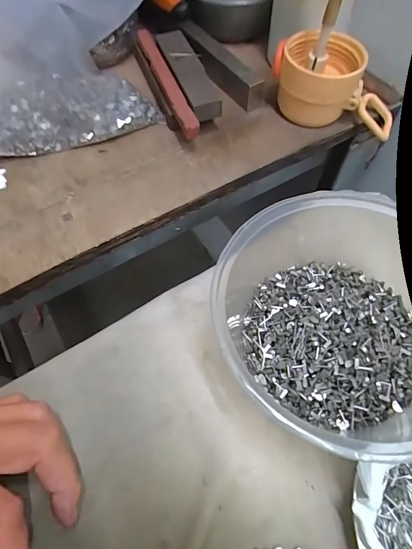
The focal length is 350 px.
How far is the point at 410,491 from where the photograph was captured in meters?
0.19

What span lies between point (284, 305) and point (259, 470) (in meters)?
0.10

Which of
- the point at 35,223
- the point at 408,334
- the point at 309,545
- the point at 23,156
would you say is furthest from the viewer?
the point at 23,156

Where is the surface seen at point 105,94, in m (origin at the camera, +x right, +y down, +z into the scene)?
(-0.084, -0.150, 0.295)

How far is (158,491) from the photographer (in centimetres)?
19.4

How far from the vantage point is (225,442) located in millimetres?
207

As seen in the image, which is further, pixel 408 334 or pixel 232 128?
pixel 232 128

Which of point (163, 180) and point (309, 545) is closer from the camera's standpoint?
point (309, 545)

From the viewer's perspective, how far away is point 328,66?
11.18 inches

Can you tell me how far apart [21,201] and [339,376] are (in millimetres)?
254

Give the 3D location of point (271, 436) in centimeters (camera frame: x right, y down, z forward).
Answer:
(3.8, 9.5, 20.9)

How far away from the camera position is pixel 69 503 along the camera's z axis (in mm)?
177

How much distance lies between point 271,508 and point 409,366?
0.362 feet

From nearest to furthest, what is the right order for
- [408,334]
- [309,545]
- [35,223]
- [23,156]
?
[309,545]
[408,334]
[35,223]
[23,156]

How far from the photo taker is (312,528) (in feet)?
0.61

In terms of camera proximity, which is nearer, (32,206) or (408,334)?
(408,334)

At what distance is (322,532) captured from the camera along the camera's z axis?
18.6 cm

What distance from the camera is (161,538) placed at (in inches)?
7.23

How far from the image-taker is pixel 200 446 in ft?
0.67

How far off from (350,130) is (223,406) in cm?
24.8

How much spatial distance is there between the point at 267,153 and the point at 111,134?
5.05 inches

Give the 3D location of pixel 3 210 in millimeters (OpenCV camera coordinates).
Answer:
(-152, -48, 266)

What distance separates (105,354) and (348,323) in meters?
0.16
